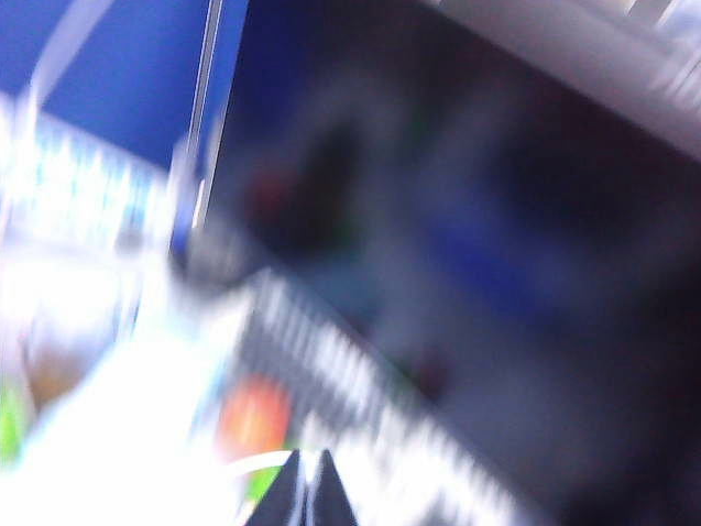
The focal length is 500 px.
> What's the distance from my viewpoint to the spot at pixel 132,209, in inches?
approximately 26.8 inches
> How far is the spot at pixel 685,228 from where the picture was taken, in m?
approximately 0.278 metres
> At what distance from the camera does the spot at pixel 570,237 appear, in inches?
approximately 12.6 inches
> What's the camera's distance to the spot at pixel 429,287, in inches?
approximately 16.3 inches
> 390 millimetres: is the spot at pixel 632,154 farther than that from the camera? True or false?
false
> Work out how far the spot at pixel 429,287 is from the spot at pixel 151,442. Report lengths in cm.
approximately 32.6 centimetres
